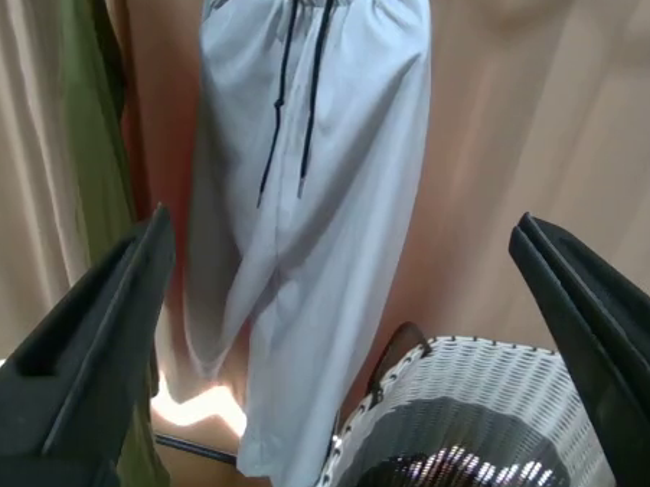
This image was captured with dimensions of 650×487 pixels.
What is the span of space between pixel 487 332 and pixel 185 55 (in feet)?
2.308

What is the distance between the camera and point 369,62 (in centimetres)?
37.7

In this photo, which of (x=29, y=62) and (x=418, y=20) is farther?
(x=29, y=62)

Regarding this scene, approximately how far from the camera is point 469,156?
2.307ft

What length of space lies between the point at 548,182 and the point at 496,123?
0.135m

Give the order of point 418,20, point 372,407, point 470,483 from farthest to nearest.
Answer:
point 470,483 → point 372,407 → point 418,20

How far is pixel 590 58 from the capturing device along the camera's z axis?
2.026 feet

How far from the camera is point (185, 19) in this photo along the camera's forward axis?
604 mm

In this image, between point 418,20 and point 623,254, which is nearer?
point 418,20

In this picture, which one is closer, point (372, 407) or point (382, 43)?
point (382, 43)

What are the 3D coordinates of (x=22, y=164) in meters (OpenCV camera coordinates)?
(-0.507, -0.132, 0.759)

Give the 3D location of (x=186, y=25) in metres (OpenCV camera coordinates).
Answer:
(-0.182, -0.287, 0.607)

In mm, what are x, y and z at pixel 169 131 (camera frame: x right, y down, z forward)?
(-231, -165, 682)

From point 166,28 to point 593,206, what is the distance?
2.253 ft

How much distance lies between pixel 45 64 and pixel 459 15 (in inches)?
22.46

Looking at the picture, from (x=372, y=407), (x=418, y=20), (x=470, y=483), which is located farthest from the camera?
(x=470, y=483)

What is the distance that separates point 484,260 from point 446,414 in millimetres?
285

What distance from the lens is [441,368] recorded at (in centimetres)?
74.8

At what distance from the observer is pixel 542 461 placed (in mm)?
770

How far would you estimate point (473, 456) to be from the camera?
33.82 inches

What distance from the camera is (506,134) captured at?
682mm

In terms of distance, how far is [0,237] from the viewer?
84.9cm

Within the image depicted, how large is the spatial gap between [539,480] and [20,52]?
103.5cm
